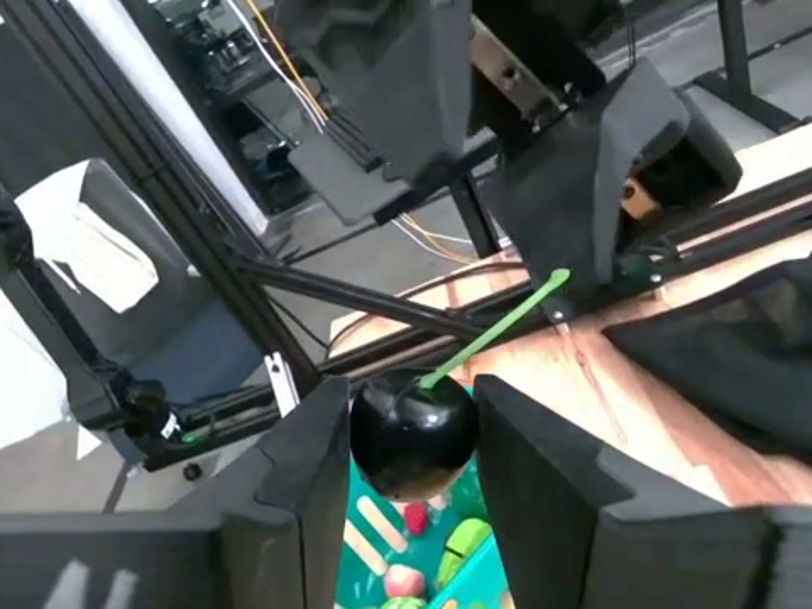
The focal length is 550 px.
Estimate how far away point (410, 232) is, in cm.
281.1
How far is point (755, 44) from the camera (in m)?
2.47
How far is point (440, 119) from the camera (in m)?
0.10
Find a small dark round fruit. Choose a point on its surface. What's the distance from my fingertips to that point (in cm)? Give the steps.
Where the fingertips would meet: pixel (419, 398), depth ≈ 10.9 cm
Small dark round fruit: pixel (413, 425), depth ≈ 9.4 cm
Ahead = object depth - fingertip depth = 9.4 - 10.9 = -1.5 cm
Right of the fingertips ≈ -0.2 cm
Down from the fingertips ≈ 0.2 cm
Distance = √(ahead² + right² + down²) = √((-1.5)² + (-0.2)² + 0.2²) = 1.5 cm
